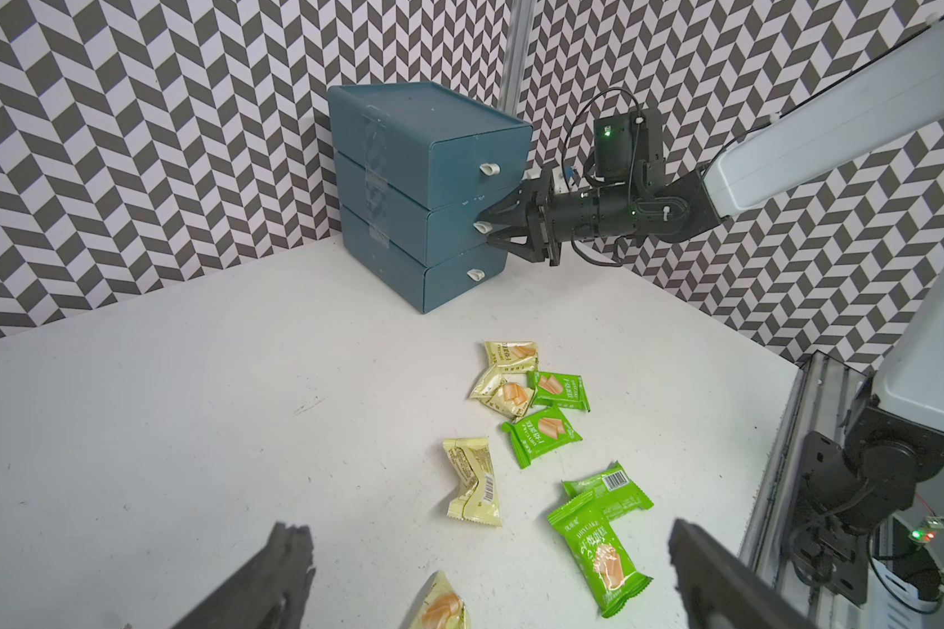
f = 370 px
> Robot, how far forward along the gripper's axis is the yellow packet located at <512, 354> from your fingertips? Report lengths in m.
0.363 meters
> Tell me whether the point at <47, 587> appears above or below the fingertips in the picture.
below
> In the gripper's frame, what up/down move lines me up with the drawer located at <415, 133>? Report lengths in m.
0.069 meters up
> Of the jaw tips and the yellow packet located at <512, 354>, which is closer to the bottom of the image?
the jaw tips
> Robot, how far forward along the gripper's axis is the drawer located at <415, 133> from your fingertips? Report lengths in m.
0.407 meters
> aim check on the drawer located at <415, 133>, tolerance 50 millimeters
no
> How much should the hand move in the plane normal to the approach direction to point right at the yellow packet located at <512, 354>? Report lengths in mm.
63 millimeters right and 182 millimeters down
